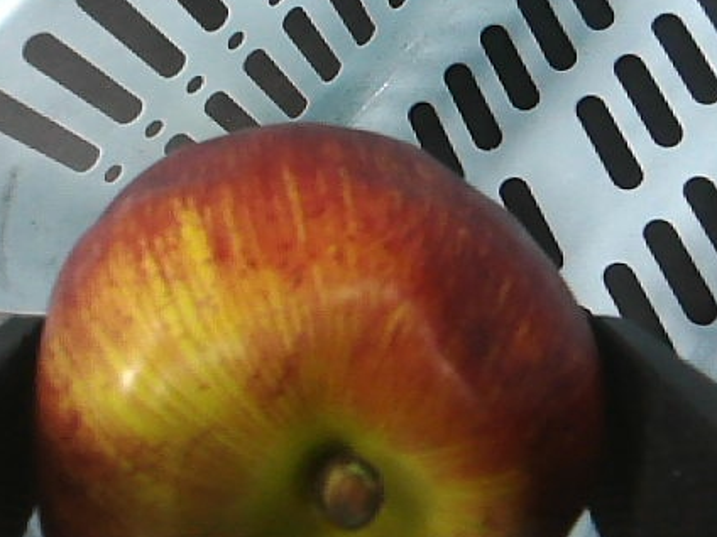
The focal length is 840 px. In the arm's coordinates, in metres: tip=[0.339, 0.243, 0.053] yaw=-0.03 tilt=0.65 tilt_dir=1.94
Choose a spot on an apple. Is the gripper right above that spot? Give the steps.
Apple: pixel (317, 281)
Spot straight below the gripper: (313, 393)
Gap right in the image ≈ 0.010 m
Gap up in the image ≈ 0.012 m
Image right, in the arm's axes = (cos(yaw), sin(yaw)) = (cos(-0.03), sin(-0.03)) = (1.000, -0.030)
Image up, in the arm's axes = (-sin(yaw), cos(yaw)) = (0.030, 1.000)
Move = gap right * image right + gap up * image up = 0.010 * (1.000, -0.030) + 0.012 * (0.030, 1.000) = (0.010, 0.012) m
Goal = tip + move = (0.339, 0.243) + (0.010, 0.012) = (0.349, 0.255) m
Distance to move = sqrt(0.010^2 + 0.012^2) = 0.016 m
Lined up (within 0.02 m)? 0.016 < 0.02, so yes
